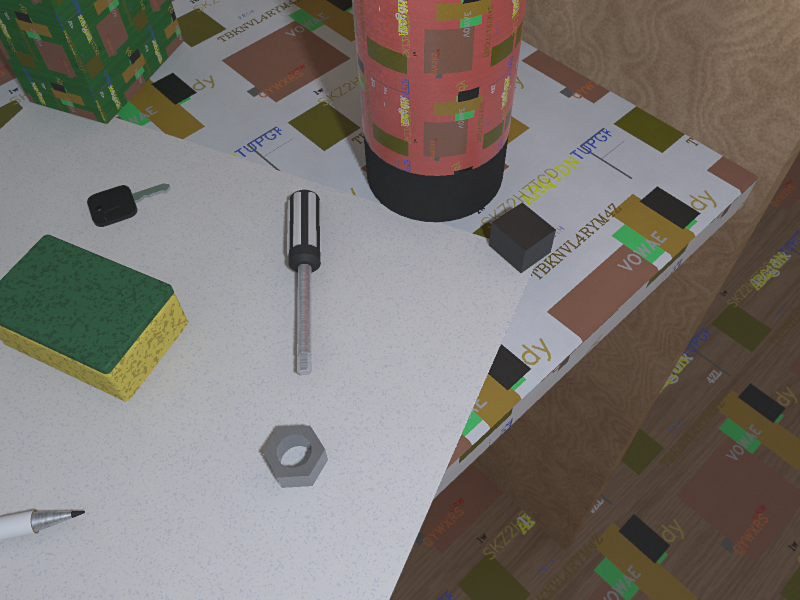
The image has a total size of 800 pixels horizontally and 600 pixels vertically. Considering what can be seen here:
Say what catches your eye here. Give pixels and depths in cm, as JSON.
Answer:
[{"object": "key", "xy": [119, 203], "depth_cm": 45.5}, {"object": "nut", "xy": [290, 441], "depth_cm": 35.6}]

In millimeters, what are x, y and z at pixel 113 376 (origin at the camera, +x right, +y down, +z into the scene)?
(-141, 38, 356)

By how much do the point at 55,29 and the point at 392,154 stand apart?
22.4cm

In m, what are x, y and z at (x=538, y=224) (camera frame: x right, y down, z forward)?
(0.079, -0.043, 0.412)

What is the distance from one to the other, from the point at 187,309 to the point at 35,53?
20.9cm

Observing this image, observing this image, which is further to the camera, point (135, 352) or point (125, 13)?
point (125, 13)

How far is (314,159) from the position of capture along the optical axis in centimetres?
47.9

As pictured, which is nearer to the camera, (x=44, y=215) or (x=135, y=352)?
(x=135, y=352)

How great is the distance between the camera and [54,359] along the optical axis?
374 mm

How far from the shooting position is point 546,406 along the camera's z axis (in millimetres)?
872

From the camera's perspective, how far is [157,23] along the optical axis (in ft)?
1.70

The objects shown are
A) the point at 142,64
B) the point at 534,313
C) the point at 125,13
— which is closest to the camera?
the point at 534,313

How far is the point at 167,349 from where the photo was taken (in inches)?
15.46

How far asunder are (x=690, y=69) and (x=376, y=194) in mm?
210

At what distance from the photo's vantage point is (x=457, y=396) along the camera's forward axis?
0.38 m

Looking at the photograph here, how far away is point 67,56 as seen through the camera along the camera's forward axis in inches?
18.06

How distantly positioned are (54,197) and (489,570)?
2.837ft

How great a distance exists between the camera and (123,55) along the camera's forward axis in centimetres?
49.5
